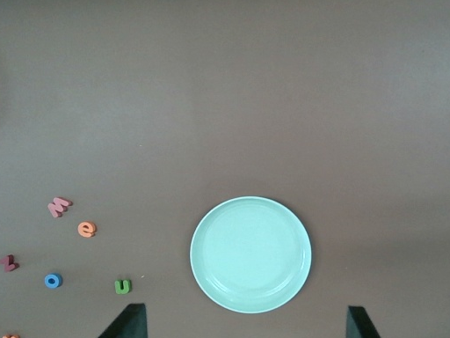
1. How far is the green plate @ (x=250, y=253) beyond where the jaws currently end, along the gripper axis in millimetres? Use a full sentence.
Projected onto the approach axis, the distance from the fingertips to the green plate comes to 402 millimetres.
